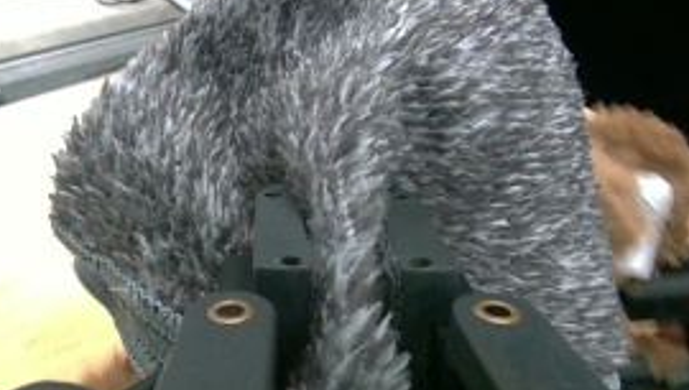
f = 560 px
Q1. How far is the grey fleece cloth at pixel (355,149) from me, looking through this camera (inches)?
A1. 4.0

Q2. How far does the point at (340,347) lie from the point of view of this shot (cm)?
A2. 8.2

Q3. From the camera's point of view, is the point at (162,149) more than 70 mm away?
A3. yep

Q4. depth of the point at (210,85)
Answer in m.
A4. 0.125

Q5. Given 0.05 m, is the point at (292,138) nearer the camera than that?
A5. nope

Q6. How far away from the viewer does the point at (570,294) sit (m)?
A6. 0.125

